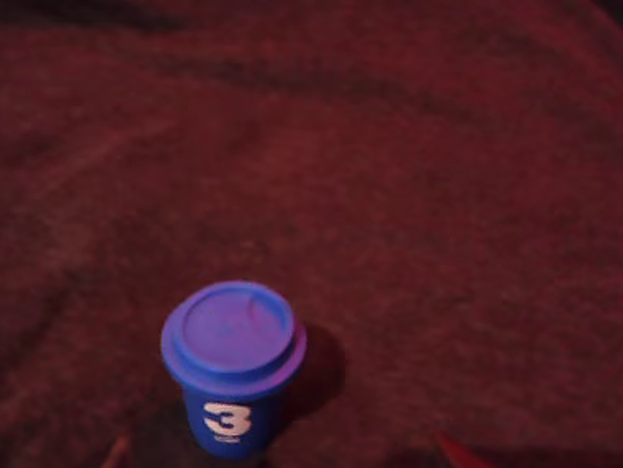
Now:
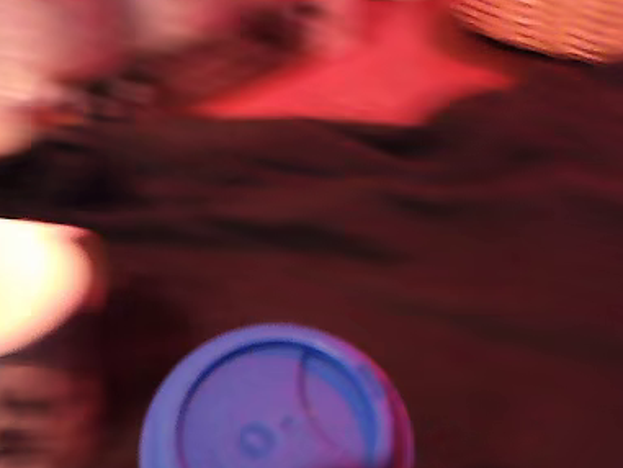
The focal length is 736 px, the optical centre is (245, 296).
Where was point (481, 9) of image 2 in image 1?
out of view
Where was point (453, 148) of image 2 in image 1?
out of view
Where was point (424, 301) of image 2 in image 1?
[190, 60]
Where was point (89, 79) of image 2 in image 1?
out of view
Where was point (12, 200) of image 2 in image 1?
out of view
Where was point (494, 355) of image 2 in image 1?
[250, 99]
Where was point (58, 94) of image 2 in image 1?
out of view
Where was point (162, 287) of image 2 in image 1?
out of view
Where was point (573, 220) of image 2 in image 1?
out of view
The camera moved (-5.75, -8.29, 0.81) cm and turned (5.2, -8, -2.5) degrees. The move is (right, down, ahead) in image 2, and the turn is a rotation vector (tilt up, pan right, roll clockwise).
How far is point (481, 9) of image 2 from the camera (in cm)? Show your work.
In image 1: out of view, so can't triangulate
Depth ≈ 58.0 cm
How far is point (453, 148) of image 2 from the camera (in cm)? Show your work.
In image 1: out of view, so can't triangulate
Depth ≈ 42.1 cm
